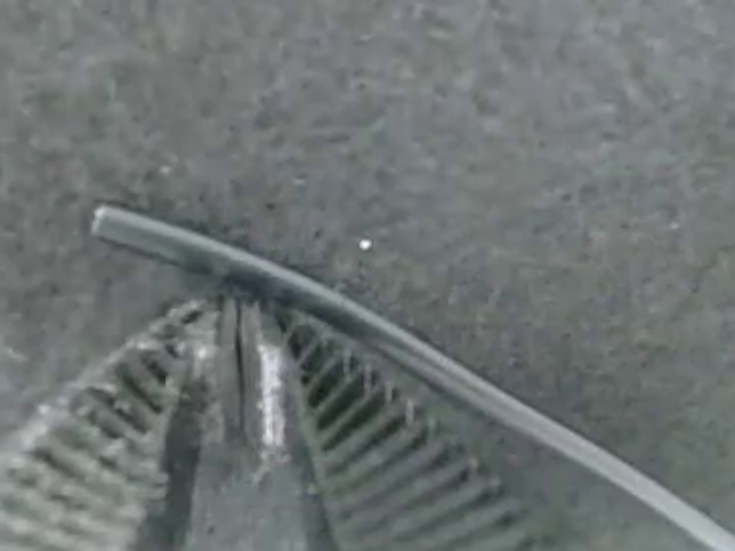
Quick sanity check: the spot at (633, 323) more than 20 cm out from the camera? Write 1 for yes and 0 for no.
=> 0
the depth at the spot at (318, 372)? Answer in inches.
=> 4 in
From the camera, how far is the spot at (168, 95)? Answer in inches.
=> 4 in
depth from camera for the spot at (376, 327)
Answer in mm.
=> 119 mm
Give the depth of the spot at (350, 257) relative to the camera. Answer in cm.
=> 11 cm
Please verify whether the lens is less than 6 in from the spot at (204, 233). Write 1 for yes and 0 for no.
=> 1
